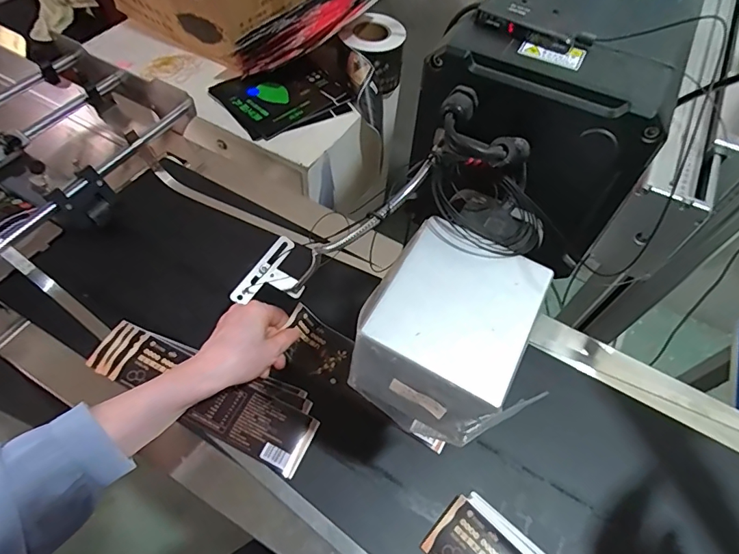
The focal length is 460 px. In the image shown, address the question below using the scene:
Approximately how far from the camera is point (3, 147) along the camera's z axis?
0.583m

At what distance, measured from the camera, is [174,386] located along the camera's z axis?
1.381 feet

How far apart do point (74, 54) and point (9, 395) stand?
51.8cm

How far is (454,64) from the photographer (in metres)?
0.332

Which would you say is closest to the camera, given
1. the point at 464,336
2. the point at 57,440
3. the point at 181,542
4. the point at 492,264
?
the point at 464,336

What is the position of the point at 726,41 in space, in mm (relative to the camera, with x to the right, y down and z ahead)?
(502, -332, 650)

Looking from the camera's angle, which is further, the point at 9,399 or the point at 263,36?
the point at 263,36

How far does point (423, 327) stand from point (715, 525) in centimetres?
43.4

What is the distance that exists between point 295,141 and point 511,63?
2.371ft

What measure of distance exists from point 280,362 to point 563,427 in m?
0.327

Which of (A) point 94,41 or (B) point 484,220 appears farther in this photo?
(A) point 94,41

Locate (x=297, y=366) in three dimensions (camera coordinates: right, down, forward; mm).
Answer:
(-84, 105, 538)

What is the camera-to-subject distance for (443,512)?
460mm

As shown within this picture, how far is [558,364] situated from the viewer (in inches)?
21.26

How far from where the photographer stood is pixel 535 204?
1.226ft

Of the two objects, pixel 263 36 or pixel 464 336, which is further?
pixel 263 36

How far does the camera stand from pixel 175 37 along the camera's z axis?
1.036 m

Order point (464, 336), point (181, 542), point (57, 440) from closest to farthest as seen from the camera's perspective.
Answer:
point (464, 336) → point (57, 440) → point (181, 542)

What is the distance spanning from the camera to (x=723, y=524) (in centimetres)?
47.7

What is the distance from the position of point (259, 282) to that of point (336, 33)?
65.3cm

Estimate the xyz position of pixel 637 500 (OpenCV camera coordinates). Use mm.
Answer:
(279, 233, 479)

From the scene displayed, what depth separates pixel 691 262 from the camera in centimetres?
62.8

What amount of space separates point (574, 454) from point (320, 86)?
86.9cm
